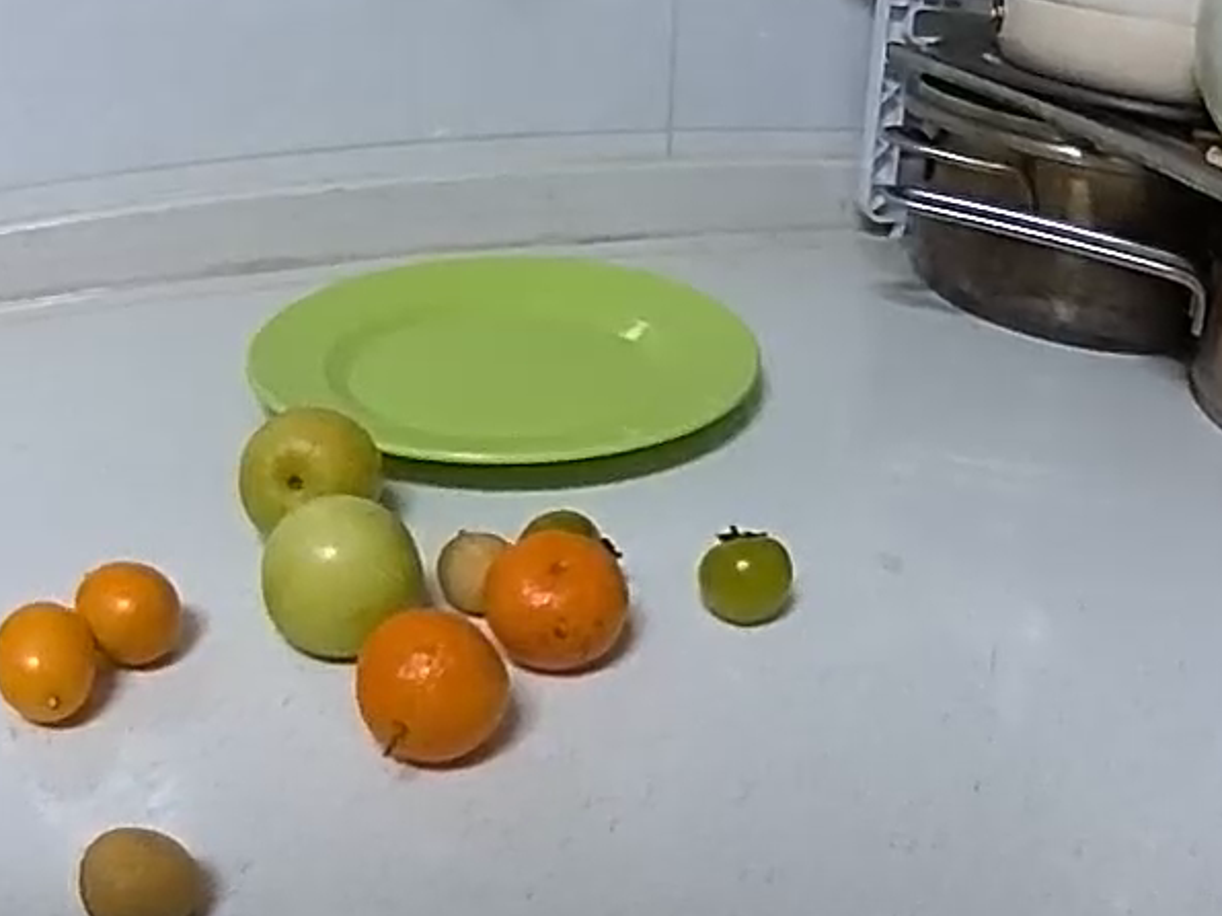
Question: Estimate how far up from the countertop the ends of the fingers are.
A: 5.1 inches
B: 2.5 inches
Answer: A

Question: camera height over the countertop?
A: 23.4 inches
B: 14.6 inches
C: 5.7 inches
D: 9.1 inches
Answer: D

